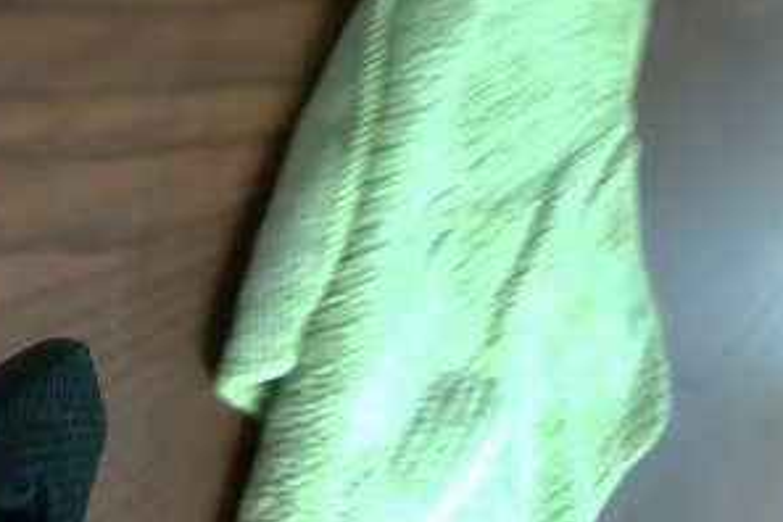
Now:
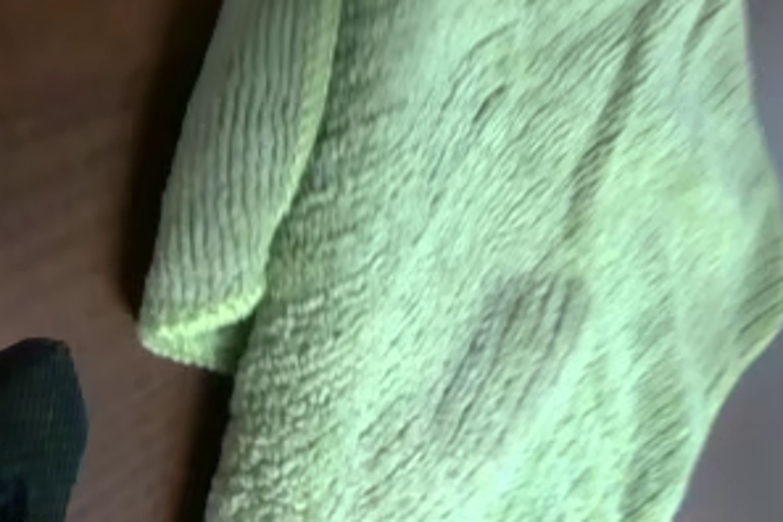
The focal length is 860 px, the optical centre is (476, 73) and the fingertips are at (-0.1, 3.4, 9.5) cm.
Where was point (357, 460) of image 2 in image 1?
[339, 487]
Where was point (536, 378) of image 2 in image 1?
[461, 449]
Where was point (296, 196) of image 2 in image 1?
[322, 297]
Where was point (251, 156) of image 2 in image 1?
[300, 270]
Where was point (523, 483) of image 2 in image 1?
out of view
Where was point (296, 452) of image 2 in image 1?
[308, 469]
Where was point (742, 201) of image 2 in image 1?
[628, 328]
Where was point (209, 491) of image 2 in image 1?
[242, 497]
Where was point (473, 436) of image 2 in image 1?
[414, 485]
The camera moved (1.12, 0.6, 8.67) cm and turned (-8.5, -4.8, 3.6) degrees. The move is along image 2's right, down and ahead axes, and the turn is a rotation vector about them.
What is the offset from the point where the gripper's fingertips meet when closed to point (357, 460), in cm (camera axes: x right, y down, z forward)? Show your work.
Match in image 1: (339, 487)
Lens distortion: small
With the camera's turn undone = (339, 487) rotated by (8.5, 4.8, -3.6) degrees = (438, 342)
Shift in y = 342 - 460 = -118 px
Pixels from centre = 342 - 73 = 269 px
Depth = (focal length * move down - pixels from centre * move ahead) / shift = (860 * 0.6 - 269 * 8.67) / (-118) = (516 - 2332.23) / (-118) = -1816.23 / (-118) = 15.4 cm
Right of the camera = (x - centre x) * depth / focal length = (357 - 476) * 15.4 / 860 = -2.1 cm
Down from the camera = (y - centre y) * depth / focal length = (460 - 73) * 15.4 / 860 = 6.9 cm
Offset = (right, down, depth) - fingertips = (-2.1, 6.9, 15.4) - (-0.1, 3.4, 9.5) = (-2.0, 3.5, 5.9) cm
If I closed now, would that point be between the fingertips? no
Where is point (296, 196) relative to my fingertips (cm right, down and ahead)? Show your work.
Match in image 1: (322, 297)
Lens distortion: small
With the camera's turn undone = (322, 297) rotated by (8.5, 4.8, -3.6) degrees = (409, 170)
Shift in x = 409 - 296 = 113 px
Pixels from centre = 409 - 476 = -67 px
Depth = (focal length * move right - pixels from centre * move ahead) / shift = (860 * 1.12 - (-67) * 8.67) / 113 = (963.2 - (-580.89)) / 113 = 1544.09 / 113 = 13.7 cm
Right of the camera = (x - centre x) * depth / focal length = (296 - 476) * 13.7 / 860 = -2.9 cm
Down from the camera = (y - centre y) * depth / focal length = (196 - 73) * 13.7 / 860 = 2.0 cm
Offset = (right, down, depth) - fingertips = (-2.9, 2.0, 13.7) - (-0.1, 3.4, 9.5) = (-2.8, -1.4, 4.2) cm
If I closed now, would that point be between the fingertips? no
